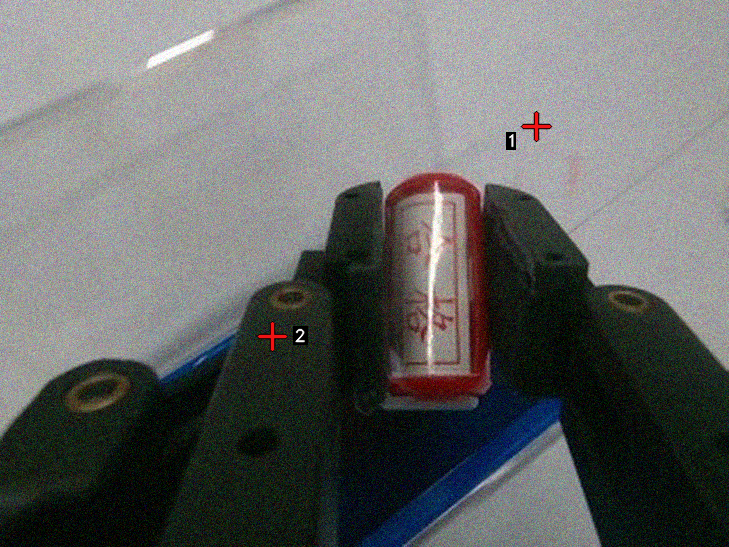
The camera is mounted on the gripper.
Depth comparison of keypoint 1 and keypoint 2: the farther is keypoint 1.
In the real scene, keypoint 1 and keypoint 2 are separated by 17.9 centimetres, point to point.
